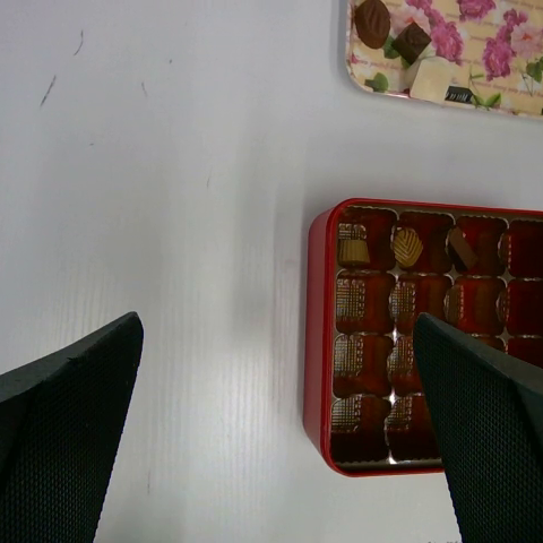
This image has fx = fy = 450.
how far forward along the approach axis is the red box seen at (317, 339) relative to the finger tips 0.076m more.
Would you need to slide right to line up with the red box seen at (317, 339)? yes
